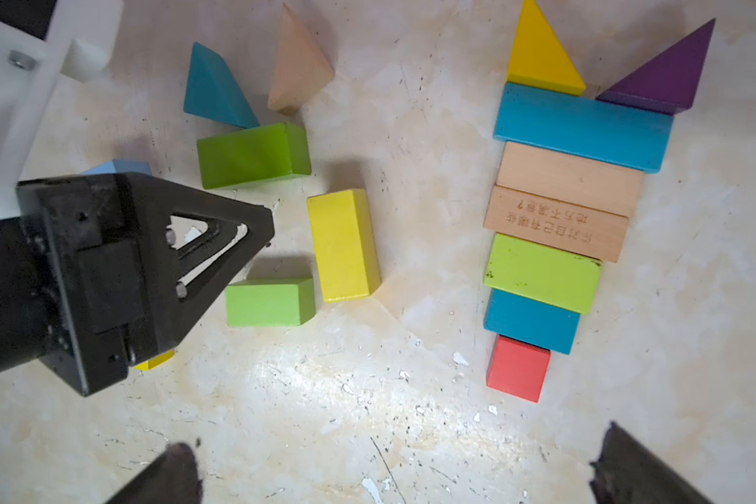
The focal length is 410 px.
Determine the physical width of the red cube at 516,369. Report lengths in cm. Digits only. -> 3.2
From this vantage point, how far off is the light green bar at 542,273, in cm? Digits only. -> 23.7
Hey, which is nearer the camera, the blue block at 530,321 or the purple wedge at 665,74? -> purple wedge
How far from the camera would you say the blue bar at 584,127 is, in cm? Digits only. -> 22.8
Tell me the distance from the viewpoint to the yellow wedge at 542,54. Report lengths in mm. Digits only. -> 217
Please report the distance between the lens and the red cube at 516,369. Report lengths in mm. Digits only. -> 243
